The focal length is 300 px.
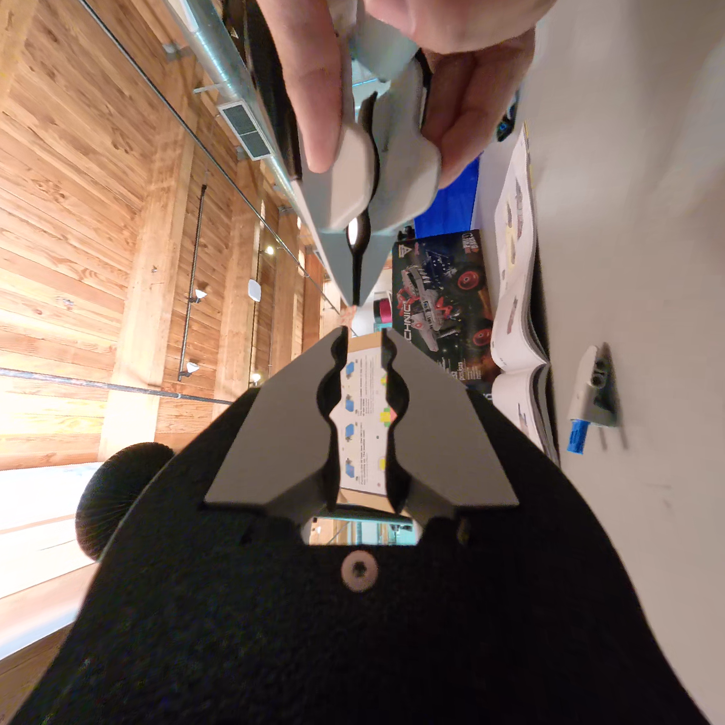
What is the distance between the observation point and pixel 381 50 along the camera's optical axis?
117mm

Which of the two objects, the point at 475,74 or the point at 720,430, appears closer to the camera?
the point at 720,430

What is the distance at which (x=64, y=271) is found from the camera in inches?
89.57

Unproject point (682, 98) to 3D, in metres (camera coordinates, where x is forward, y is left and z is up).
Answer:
(0.098, -0.103, 0.085)

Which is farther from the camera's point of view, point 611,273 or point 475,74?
point 611,273

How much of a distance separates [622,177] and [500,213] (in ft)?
0.754

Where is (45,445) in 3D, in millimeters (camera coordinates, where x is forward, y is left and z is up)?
(2119, 2205, -577)

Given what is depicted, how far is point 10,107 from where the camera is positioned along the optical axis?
2020 millimetres

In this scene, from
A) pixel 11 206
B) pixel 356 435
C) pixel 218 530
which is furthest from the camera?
pixel 11 206

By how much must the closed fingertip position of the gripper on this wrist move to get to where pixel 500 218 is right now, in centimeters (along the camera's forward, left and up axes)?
(18.7, -15.4, 14.6)

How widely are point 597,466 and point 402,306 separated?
33.7cm

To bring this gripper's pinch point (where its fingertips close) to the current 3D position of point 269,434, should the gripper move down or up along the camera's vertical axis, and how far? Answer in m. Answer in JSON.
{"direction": "down", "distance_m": 0.033}

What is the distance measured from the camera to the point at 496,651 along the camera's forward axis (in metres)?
0.042

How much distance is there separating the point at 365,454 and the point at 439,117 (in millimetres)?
553

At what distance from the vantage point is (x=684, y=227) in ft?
0.329

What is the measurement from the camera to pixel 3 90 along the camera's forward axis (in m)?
1.730

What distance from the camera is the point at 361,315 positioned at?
13.156ft

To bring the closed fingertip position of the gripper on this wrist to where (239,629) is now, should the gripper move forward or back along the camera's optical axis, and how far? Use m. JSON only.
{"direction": "back", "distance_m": 0.109}

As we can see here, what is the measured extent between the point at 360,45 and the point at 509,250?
24.2 centimetres

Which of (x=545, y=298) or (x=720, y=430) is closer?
(x=720, y=430)

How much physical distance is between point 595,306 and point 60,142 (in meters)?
3.605

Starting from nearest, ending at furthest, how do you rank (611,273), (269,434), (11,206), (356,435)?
(269,434), (611,273), (356,435), (11,206)

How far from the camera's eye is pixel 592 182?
15.3 cm

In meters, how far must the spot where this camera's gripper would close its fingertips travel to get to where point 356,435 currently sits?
0.497

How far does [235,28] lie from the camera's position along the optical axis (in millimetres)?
4219

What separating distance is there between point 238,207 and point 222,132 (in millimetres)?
981

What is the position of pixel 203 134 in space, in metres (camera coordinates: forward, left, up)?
(3.757, 1.961, 2.810)
